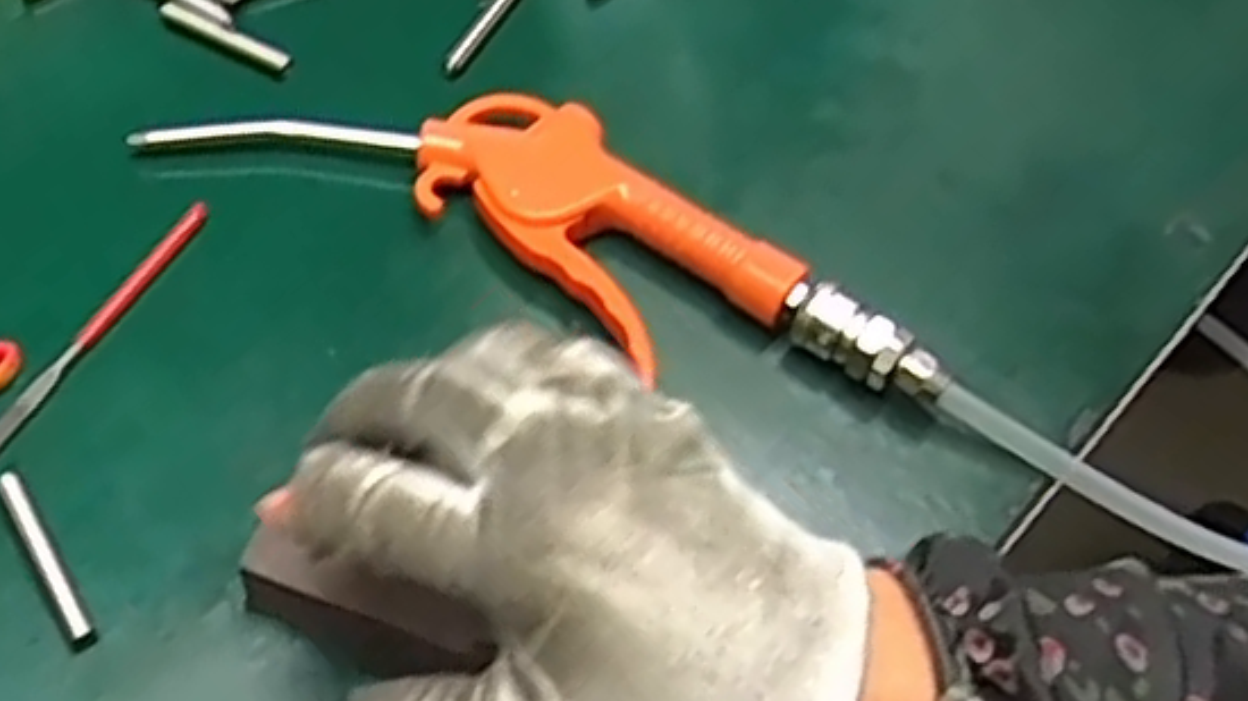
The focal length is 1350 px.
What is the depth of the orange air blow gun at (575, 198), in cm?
45.6
